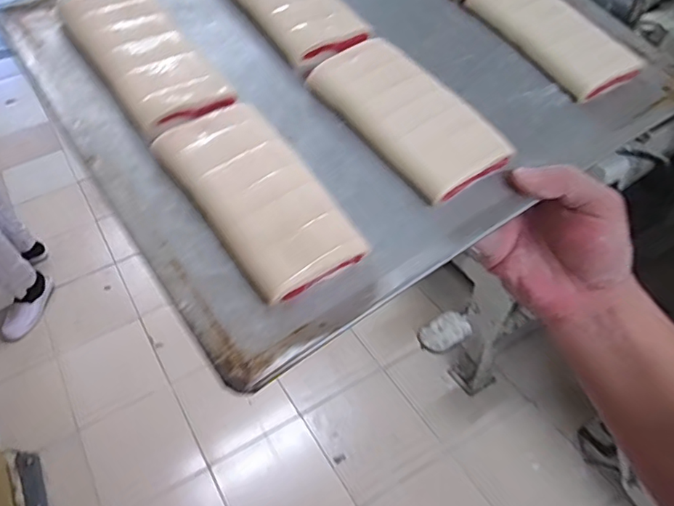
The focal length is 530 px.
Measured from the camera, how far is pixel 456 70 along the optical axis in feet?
1.394

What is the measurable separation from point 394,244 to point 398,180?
0.052 meters

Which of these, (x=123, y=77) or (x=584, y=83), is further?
(x=584, y=83)

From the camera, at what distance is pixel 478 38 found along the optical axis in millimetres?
450

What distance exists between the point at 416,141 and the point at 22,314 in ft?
6.006

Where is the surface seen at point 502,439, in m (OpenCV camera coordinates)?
(0.456, 0.523, 1.601)

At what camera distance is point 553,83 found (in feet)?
1.434

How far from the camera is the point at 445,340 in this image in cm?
148.4

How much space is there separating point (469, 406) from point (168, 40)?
1.517 meters

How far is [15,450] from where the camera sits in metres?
1.494

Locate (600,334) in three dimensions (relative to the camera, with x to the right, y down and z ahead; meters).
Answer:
(0.178, 0.055, 0.396)

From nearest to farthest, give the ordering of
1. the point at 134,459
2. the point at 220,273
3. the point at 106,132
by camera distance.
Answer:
1. the point at 220,273
2. the point at 106,132
3. the point at 134,459

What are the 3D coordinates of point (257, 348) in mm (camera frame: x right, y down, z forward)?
(-42, 49, 276)

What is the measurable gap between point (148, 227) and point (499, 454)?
4.936 feet

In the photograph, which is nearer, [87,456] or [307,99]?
[307,99]

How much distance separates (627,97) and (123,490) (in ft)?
4.917

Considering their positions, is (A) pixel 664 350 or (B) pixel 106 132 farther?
(A) pixel 664 350

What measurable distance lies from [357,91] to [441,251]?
123mm

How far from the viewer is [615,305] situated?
15.23 inches

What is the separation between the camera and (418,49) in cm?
43.5

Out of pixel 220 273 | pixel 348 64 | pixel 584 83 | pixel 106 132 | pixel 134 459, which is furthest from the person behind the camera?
pixel 134 459

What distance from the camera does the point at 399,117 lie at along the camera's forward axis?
361mm

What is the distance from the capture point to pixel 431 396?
1.662 metres
